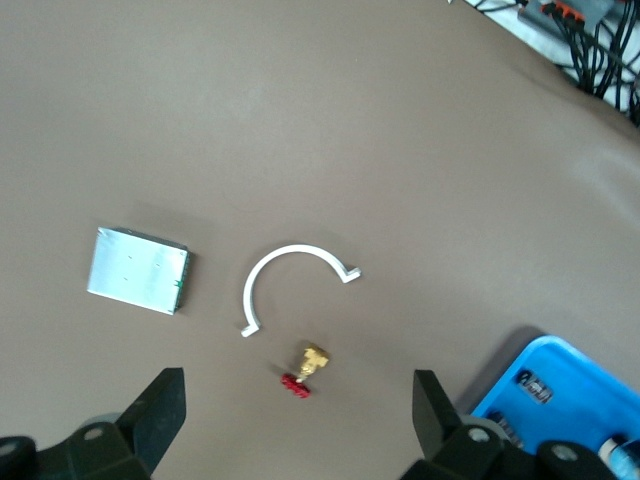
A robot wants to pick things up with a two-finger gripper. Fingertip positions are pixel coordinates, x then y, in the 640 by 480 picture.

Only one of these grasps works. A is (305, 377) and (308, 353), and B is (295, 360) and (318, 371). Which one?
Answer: B

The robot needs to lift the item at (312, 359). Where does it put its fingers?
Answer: [[295, 359], [316, 373]]

